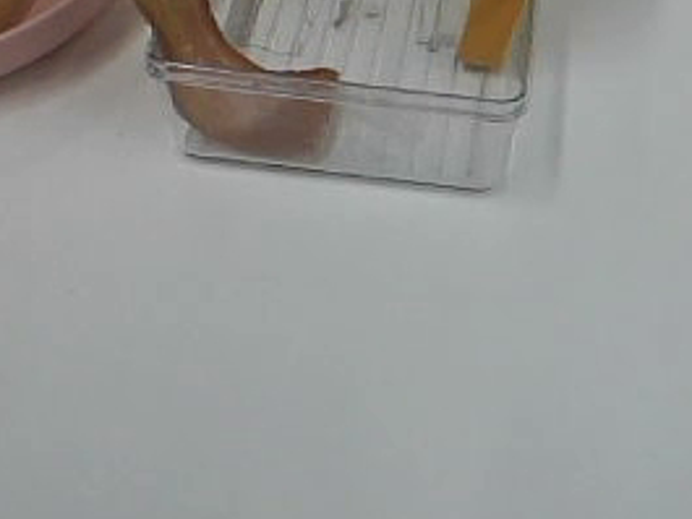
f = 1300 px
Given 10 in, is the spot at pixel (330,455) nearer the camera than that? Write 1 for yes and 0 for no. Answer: 0
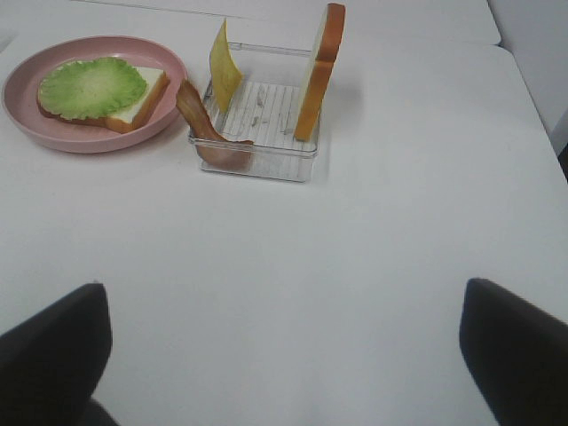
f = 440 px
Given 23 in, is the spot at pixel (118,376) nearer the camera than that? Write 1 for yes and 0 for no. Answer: 1
